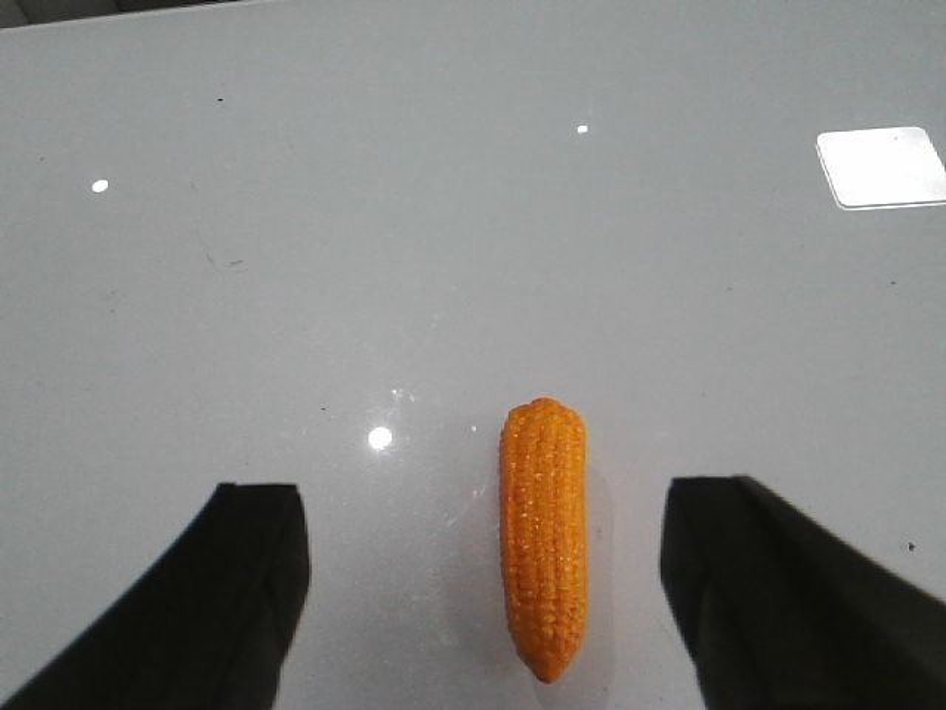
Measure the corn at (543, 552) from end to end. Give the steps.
Physical size ~ 13.6 cm
Edge pixels: (542, 398), (545, 682)
Size in pixels = sqrt((545 - 542)**2 + (682 - 398)**2) = 284 px
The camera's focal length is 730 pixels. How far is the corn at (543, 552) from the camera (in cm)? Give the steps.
Distance from the camera = focal length * physical size / size in pixels = 730 * 13.6 / 284 = 35.0 cm
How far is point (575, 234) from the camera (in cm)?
51.8
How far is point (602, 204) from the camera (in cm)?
53.2
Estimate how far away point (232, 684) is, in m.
0.077
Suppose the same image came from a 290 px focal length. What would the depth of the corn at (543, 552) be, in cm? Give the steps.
Distance from the camera = focal length * physical size / size in pixels = 290 * 13.6 / 284 = 13.9 cm
